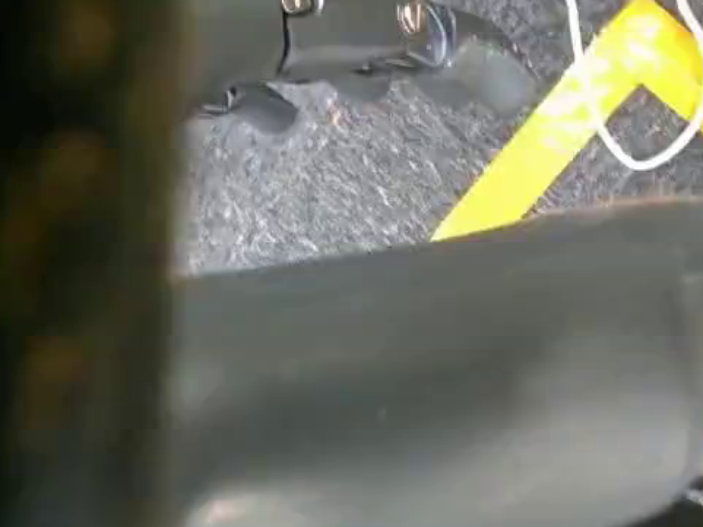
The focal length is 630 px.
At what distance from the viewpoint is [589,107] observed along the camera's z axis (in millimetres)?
444

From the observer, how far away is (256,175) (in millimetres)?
551

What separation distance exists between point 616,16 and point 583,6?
0.078ft

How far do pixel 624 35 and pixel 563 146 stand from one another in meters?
0.085

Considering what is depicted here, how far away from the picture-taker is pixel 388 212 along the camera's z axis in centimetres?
50.8

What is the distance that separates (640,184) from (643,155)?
0.067 feet

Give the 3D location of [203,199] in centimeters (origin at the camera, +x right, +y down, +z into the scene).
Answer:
(-13.1, -5.7, 57.3)

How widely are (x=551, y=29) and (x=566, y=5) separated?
0.019 meters

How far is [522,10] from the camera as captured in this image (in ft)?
1.506

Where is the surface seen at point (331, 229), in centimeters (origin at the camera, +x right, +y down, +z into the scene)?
(-1.6, -2.7, 52.7)

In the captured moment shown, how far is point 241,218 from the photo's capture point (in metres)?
0.559

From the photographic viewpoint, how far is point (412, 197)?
499 mm

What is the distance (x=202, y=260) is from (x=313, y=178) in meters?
0.133

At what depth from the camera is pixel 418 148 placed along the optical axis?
1.624ft

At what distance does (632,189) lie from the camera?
437 millimetres

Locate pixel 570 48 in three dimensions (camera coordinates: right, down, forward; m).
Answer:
(0.158, -0.154, 0.448)

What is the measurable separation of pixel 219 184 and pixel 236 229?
0.141 ft

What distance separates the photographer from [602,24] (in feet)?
1.438
